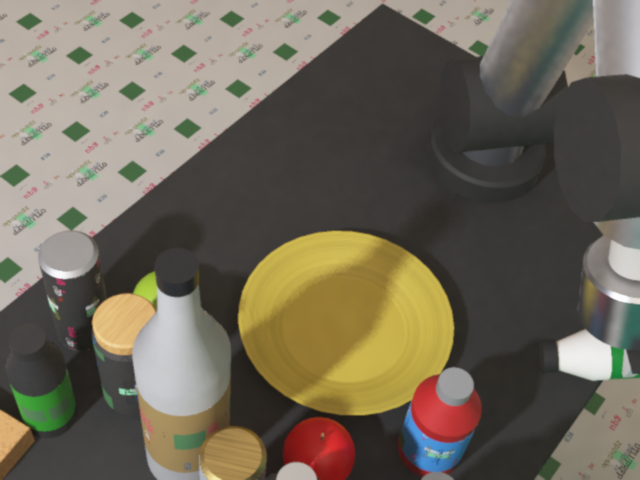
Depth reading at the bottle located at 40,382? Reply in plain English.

The distance from the camera to the bottle located at 40,382 is 817 millimeters.

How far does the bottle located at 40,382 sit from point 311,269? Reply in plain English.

The Euclidean distance from point 311,269 to the bottle located at 40,382 measures 320 millimeters.

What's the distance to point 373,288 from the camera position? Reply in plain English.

The distance from the camera to point 373,288 is 1021 millimeters.

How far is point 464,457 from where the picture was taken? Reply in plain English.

The estimated depth of point 464,457 from the camera is 918 millimeters.

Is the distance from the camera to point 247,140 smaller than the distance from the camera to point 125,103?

Yes.

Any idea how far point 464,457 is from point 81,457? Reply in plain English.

The Euclidean distance from point 464,457 to point 81,457 measures 358 millimeters.

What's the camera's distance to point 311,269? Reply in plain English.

In this image, the depth of point 311,269 is roughly 1023 millimeters.

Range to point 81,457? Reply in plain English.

The distance between the lens and point 81,457 is 886 millimeters.

